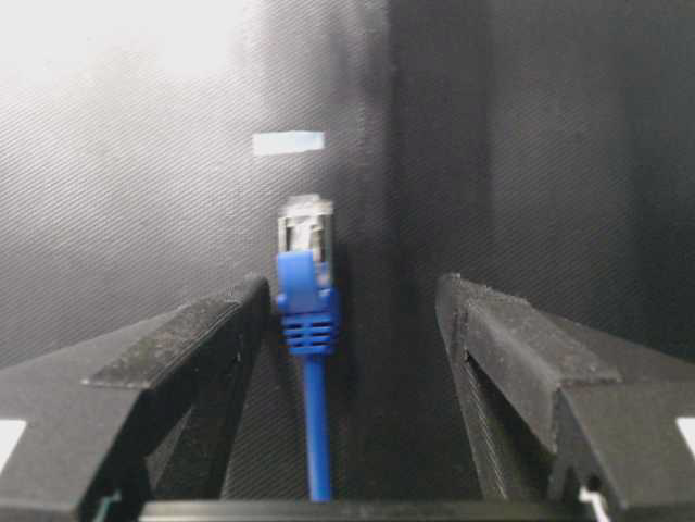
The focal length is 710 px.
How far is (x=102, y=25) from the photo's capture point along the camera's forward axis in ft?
0.51

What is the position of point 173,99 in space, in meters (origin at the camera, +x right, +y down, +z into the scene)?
(-0.037, -0.037, 0.153)

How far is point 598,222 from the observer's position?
14.2 centimetres

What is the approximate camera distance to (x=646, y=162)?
144 mm

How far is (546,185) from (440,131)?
2.5 centimetres

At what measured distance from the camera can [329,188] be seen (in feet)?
0.48

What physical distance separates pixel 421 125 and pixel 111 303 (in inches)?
2.92

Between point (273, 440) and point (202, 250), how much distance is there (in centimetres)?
4.1

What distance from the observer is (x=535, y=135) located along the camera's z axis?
0.15m

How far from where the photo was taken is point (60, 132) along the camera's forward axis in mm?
153

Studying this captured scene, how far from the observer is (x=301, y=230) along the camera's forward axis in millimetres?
125

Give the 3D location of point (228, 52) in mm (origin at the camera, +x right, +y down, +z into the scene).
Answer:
(-25, -47, 153)

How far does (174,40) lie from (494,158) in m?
0.07

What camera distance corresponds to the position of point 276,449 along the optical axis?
0.455ft

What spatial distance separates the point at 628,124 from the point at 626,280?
0.03 metres

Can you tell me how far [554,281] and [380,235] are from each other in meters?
0.04

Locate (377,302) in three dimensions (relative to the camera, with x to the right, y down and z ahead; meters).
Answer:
(0.007, 0.006, 0.143)

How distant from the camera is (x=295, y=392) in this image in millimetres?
140
